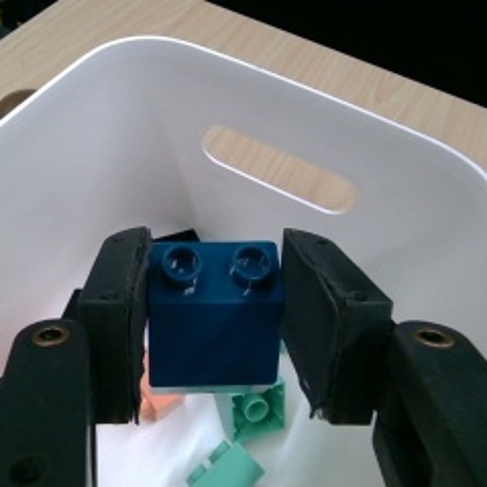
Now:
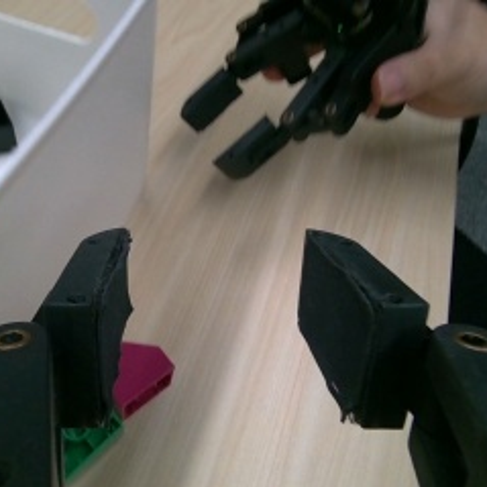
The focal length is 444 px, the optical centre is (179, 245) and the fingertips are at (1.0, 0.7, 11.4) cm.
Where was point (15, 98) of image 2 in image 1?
[211, 229]
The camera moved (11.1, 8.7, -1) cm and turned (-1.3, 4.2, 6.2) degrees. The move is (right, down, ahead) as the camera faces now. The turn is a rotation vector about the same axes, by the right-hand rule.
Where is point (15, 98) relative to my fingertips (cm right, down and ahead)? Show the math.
In image 1: (211, 229)
Lens distortion: small
With the camera's turn undone = (211, 229) rotated by (1.3, -4.2, -6.2) degrees = (176, 217)
Disparity in x = 176 − 15 = 161 px
Pixels from centre = 176 − 179 = -3 px
Depth = (focal length × move right − pixels from centre × move ahead) / disparity = (444 × 11.1 − (-3) × (-1)) / 161 = (4928.4 − 3) / 161 = 4925.4 / 161 = 30.6 cm
Right of the camera = (x − centre x) × depth / focal length = (15 − 179) × 30.6 / 444 = -11.3 cm
Down from the camera = (y − centre y) × depth / focal length = (98 − 245) × 30.6 / 444 = -10.1 cm
Offset = (right, down, depth) − fingertips = (-11.3, -10.1, 30.6) − (1.0, 0.7, 11.4) = (-12.3, -10.8, 19.2) cm
Between the fingers? no
